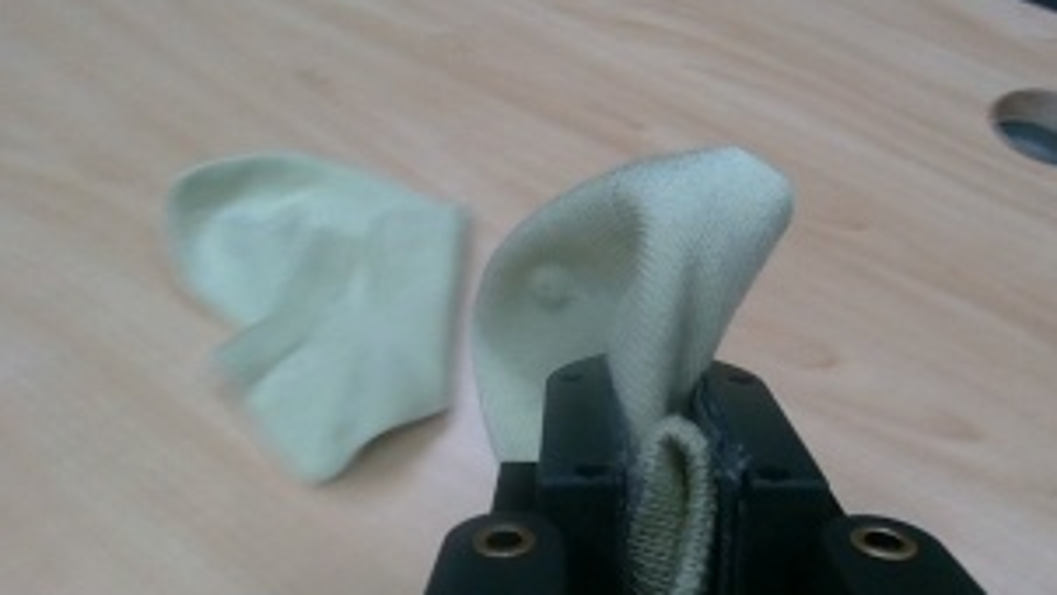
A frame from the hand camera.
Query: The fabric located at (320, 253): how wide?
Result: about 8 cm
